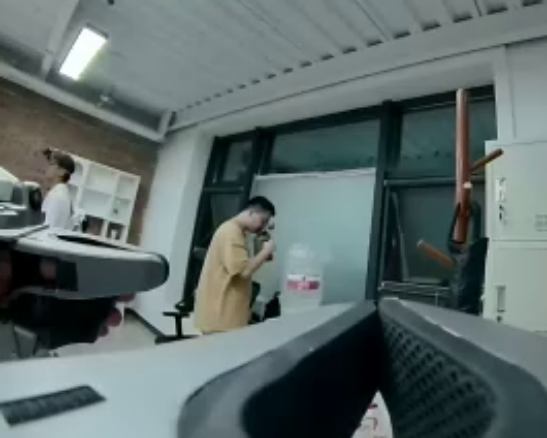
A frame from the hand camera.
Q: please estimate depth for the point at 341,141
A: 2.8 meters
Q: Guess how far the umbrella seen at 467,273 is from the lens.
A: 0.5 meters
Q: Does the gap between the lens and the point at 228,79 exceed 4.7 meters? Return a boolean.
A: false
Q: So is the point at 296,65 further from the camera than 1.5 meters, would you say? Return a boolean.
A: true
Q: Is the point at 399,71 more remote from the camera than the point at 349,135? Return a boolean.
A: false
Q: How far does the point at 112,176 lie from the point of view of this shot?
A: 4.4 meters
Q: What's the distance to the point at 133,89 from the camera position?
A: 4.0 meters
